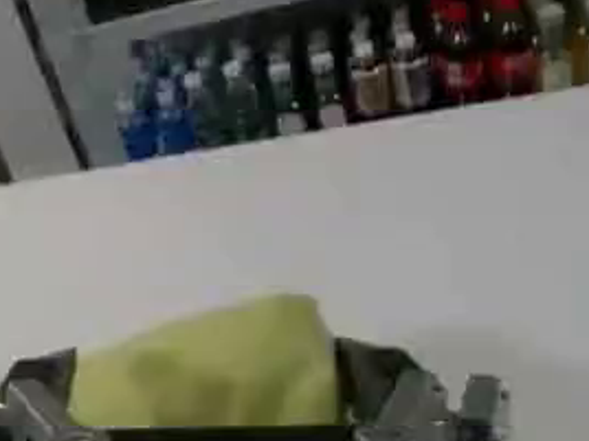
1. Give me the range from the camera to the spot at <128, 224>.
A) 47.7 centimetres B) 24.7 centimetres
A)
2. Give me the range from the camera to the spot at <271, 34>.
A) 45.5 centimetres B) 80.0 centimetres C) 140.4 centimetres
C)
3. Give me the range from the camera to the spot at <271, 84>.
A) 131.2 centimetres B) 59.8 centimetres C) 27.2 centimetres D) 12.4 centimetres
A)
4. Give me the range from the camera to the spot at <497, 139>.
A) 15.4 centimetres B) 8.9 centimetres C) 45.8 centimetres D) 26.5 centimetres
C)
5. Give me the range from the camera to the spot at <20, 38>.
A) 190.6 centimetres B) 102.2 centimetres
A)
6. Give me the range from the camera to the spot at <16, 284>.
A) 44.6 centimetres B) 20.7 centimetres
A)
